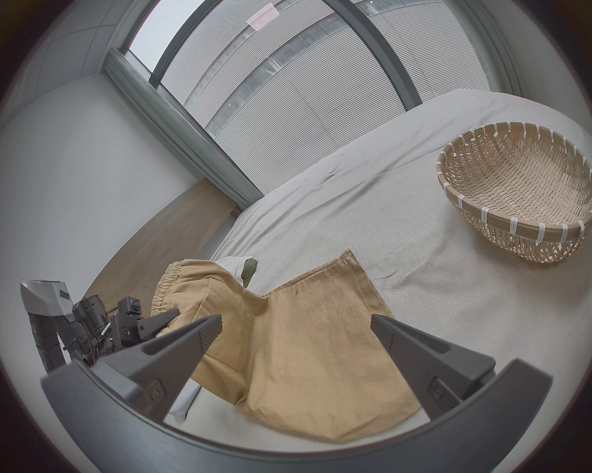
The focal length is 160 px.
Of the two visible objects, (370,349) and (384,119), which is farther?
(384,119)

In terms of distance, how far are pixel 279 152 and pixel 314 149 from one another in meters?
0.273

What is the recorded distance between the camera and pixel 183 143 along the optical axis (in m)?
1.015

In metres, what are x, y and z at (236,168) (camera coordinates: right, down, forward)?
(-0.490, -0.569, 1.217)

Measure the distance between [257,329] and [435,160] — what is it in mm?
551

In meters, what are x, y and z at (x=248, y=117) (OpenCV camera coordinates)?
(-0.349, -0.896, 1.000)

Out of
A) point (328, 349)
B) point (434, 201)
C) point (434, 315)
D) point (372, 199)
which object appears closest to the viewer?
point (434, 315)

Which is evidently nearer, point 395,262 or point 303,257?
point 395,262

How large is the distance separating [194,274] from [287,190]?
80.4 cm

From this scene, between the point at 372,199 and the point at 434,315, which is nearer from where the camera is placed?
the point at 434,315

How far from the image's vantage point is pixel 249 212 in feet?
3.829

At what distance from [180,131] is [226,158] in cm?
44.4

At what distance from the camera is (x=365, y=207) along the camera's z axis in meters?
0.348

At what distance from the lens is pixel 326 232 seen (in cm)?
38.4

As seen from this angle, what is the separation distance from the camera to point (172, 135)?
38.17 inches

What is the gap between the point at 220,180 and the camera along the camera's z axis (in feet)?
4.065

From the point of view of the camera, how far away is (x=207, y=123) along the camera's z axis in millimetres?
1059

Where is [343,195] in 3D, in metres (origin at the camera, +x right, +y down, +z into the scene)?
(0.140, -0.120, 0.442)

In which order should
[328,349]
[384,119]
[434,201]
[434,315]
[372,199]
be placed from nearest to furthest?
[434,315] → [328,349] → [434,201] → [372,199] → [384,119]

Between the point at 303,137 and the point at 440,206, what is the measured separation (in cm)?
108.2

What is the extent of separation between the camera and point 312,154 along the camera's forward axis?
43.46 inches

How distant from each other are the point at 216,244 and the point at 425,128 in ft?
4.660

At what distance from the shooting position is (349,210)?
381mm
